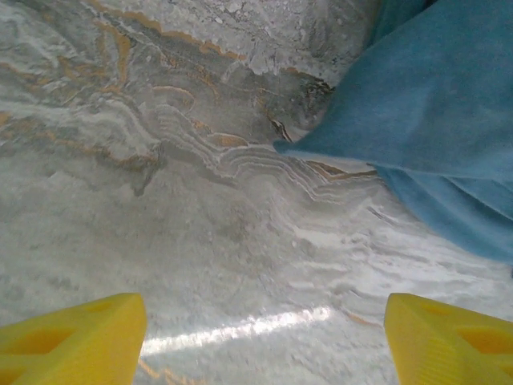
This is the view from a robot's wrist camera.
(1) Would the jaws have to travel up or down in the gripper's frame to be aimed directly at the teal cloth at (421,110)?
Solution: up
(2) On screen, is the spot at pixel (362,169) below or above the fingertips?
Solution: above
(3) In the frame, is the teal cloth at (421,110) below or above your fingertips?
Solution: above
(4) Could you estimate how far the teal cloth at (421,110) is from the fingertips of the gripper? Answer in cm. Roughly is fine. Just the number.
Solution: 8
